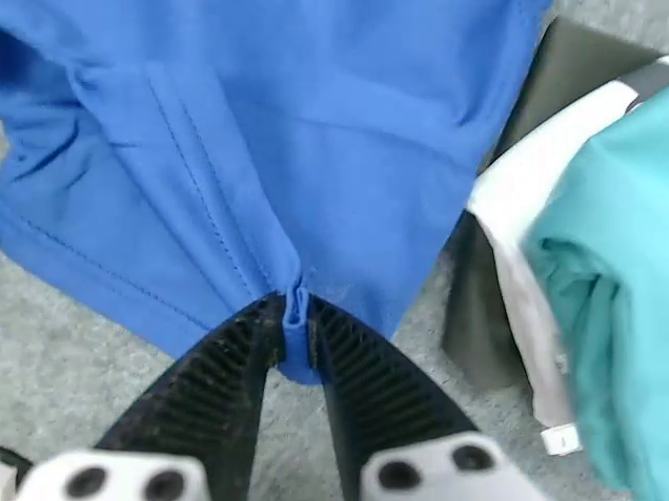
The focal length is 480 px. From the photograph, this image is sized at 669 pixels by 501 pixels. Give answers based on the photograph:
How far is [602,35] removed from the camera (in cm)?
20.2

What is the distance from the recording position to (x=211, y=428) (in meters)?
0.088

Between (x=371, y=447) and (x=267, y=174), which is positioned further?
(x=267, y=174)

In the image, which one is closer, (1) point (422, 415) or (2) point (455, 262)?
(1) point (422, 415)

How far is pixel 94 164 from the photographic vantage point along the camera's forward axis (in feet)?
0.566

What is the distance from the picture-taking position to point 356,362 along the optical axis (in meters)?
0.108

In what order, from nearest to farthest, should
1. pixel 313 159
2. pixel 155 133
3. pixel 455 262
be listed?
pixel 155 133 < pixel 313 159 < pixel 455 262

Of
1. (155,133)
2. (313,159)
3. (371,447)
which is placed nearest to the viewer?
(371,447)

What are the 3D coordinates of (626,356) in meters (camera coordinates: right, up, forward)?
(0.095, -0.035, 0.159)

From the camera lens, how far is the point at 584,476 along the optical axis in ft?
0.891

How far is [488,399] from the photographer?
245 millimetres

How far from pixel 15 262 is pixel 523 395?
237 mm

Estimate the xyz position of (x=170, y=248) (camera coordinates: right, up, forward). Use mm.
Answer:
(-62, 1, 181)

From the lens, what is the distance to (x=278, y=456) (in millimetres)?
226

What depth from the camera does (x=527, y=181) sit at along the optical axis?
0.604ft

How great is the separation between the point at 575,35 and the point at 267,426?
0.217 meters

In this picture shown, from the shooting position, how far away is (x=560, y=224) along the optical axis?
6.34 inches

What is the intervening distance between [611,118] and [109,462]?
0.670 ft

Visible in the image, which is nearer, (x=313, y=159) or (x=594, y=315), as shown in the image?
(x=594, y=315)

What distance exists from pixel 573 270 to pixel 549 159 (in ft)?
0.172

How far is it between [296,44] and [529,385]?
0.645 ft

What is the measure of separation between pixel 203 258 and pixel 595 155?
150 mm

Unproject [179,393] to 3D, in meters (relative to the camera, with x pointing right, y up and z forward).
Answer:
(-0.030, -0.028, 0.093)
